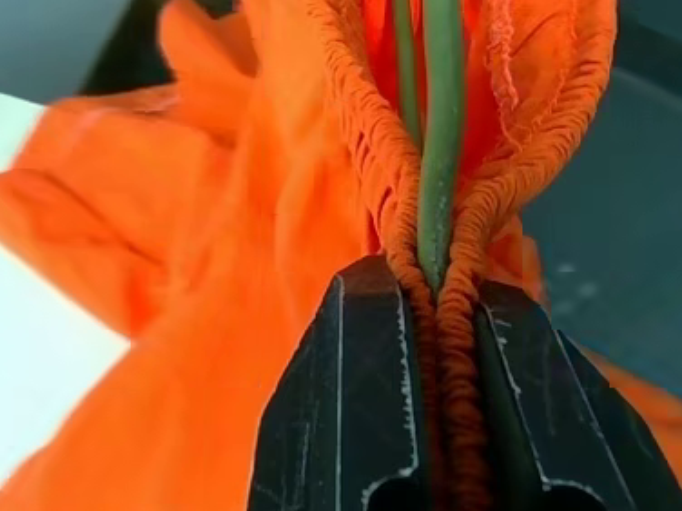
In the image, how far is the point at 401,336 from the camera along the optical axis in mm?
70

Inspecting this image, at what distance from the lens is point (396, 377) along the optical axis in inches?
2.58

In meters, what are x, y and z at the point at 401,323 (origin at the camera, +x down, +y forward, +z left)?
(0.007, 0.072, -0.006)

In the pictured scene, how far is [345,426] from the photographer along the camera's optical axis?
2.41 inches

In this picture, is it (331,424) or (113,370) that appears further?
(113,370)

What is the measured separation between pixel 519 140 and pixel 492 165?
1.1 cm

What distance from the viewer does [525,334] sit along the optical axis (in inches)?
2.79

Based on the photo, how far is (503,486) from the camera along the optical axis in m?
0.07

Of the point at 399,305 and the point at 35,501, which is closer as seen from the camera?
the point at 399,305

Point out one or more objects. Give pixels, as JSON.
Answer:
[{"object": "greenish hanger wire", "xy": [436, 26]}]

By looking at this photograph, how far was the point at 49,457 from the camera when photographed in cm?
26.3

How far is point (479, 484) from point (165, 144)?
282 mm

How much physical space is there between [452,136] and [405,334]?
0.100 feet

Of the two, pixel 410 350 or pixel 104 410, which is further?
pixel 104 410

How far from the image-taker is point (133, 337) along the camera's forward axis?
0.990 feet

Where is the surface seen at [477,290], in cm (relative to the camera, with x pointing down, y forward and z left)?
(0.4, 7.9, -1.5)

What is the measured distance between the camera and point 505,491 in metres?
0.06

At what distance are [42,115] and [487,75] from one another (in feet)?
0.99
